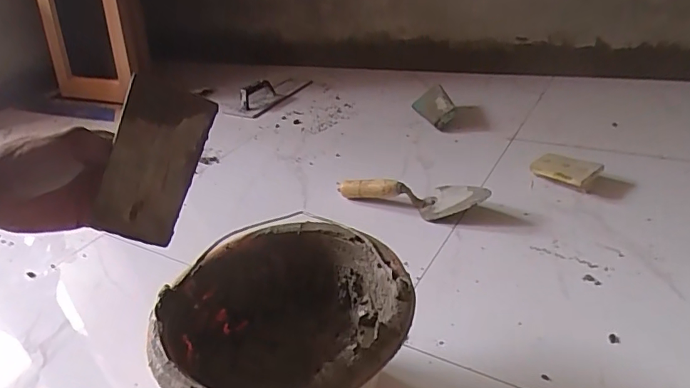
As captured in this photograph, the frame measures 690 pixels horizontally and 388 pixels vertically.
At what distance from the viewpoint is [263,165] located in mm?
1109

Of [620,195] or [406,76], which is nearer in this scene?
[620,195]

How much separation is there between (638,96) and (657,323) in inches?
29.26

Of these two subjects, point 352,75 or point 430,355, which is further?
point 352,75

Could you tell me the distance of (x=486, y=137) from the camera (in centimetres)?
108.6

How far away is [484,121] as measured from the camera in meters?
1.091

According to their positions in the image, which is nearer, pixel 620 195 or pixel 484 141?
pixel 620 195

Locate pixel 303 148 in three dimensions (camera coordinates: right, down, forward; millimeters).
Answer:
(-95, -105, 1116)

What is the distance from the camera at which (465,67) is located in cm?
139.1

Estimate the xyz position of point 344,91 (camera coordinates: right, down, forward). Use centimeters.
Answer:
(-0.1, -29.5, 140.2)

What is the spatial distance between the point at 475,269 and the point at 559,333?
151 mm

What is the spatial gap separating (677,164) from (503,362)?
1.942ft

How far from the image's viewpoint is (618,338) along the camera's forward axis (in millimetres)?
593

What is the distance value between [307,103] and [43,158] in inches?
38.57

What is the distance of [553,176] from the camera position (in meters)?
0.893

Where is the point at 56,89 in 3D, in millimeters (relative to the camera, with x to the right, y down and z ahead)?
(-1005, -363, 1708)

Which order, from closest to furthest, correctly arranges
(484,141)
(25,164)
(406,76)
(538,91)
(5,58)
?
(25,164)
(484,141)
(538,91)
(406,76)
(5,58)

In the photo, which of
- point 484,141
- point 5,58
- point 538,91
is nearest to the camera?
point 484,141

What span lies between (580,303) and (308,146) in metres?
0.657

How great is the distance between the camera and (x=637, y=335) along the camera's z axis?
0.593 meters

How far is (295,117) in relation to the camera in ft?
4.154

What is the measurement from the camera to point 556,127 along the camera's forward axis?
1.137 m

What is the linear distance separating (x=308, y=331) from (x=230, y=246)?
0.449 ft
